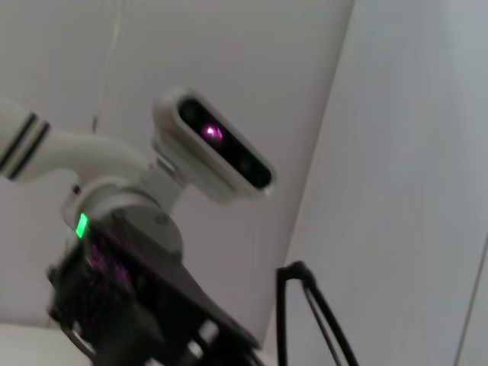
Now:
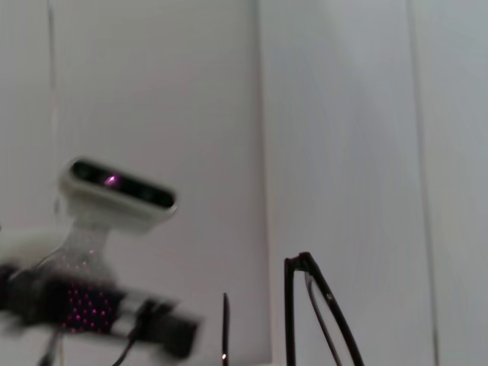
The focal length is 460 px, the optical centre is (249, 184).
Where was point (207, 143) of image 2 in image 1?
[256, 101]
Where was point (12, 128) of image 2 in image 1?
[62, 25]
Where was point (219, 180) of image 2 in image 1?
[257, 142]
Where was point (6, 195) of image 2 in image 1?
[38, 94]
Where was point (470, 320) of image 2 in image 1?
out of view
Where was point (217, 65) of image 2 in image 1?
[292, 20]
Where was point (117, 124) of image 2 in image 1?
[170, 53]
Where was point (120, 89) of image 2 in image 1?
[184, 16]
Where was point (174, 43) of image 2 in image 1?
out of view
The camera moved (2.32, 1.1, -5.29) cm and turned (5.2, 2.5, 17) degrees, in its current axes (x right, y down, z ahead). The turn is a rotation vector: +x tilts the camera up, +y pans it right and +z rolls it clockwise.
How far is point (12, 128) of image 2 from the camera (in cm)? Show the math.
In image 1: (62, 25)
Lens distortion: small
Corrected for the turn = (62, 25) rotated by (-5.2, -2.5, -17) degrees = (10, 131)
Shift in y = 131 - 128 = 3 px, too small to triangulate
Estimated depth ~ 70.9 cm
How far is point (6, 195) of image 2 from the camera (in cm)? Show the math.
In image 1: (38, 94)
Lens distortion: small
Corrected for the turn = (38, 94) rotated by (-5.2, -2.5, -17) degrees = (4, 204)
Shift in y = 204 - 195 = 9 px, too small to triangulate
Estimated depth ~ 70.3 cm
